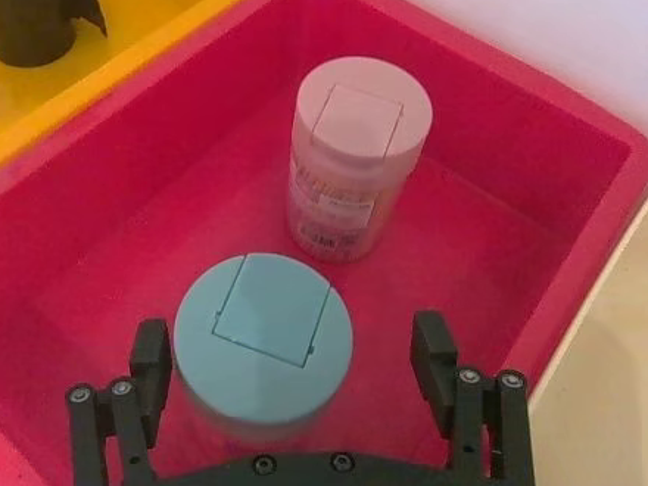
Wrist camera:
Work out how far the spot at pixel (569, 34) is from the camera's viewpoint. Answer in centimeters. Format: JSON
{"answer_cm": 25.4}
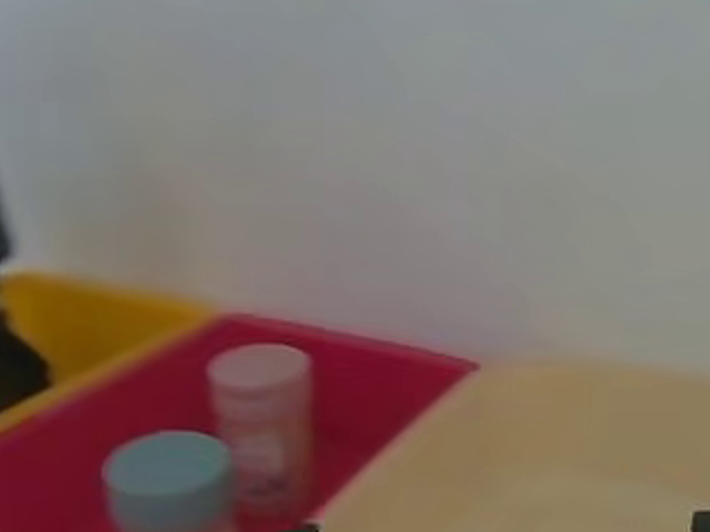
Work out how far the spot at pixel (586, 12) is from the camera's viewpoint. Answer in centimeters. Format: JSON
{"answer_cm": 41.8}
